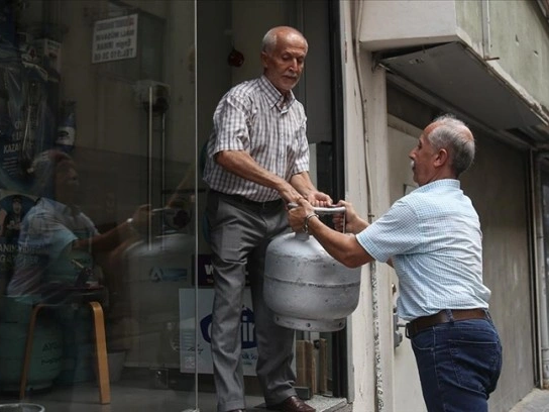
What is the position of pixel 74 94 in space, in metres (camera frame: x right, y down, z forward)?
(-1.45, -0.80, 4.78)

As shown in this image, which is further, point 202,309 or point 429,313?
point 202,309

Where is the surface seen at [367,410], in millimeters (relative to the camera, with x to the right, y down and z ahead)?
(628, 1376, 4473)

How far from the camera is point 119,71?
195 inches

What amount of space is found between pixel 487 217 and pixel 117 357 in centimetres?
517

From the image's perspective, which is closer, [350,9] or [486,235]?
[350,9]

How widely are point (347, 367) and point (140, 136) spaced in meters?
2.15

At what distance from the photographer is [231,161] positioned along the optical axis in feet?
10.5

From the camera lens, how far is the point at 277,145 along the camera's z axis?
3.53 meters

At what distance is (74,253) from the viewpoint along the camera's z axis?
433 cm

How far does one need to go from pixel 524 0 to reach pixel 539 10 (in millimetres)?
886

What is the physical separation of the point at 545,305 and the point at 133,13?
770 centimetres

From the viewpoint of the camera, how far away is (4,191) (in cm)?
413

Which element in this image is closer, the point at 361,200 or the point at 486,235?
the point at 361,200

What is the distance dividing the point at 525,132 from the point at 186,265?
6184mm

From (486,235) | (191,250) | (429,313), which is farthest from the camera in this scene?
(486,235)

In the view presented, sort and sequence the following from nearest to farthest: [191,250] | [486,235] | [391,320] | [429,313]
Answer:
[429,313] < [191,250] < [391,320] < [486,235]

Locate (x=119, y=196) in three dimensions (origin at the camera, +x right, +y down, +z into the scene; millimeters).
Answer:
(-1121, -69, 4794)

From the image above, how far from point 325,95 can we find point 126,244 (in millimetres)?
1697

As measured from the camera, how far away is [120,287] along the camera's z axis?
4392 millimetres

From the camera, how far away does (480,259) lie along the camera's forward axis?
114 inches

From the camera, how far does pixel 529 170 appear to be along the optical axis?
32.7 feet

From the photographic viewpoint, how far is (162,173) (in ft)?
14.6
